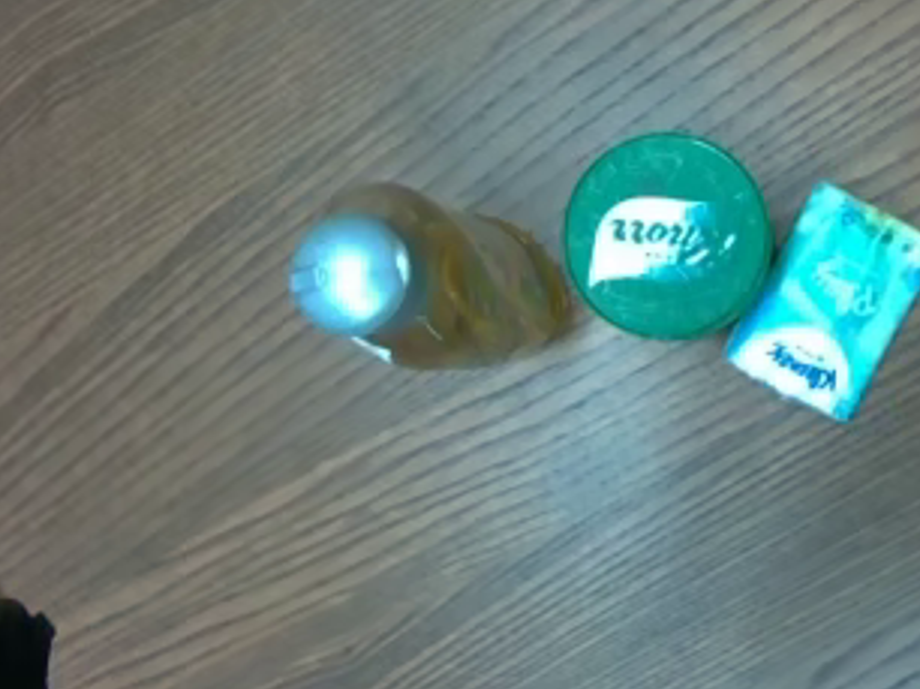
<question>Drawing a vertical divider line midway between the green-lidded jar and the small teal sachet at 834,302, which side of it is the green-lidded jar on, right or left?
Options: left | right</question>
<answer>left</answer>
<question>If you had to point to where the green-lidded jar isn't, would you point left or right of centre?
Options: left | right</question>
<answer>left</answer>
<question>If someone behind the camera can't find the small teal sachet at 834,302, should I say check to the right or left of the yellow bottle at 410,290?
Options: right | left</question>
<answer>right</answer>
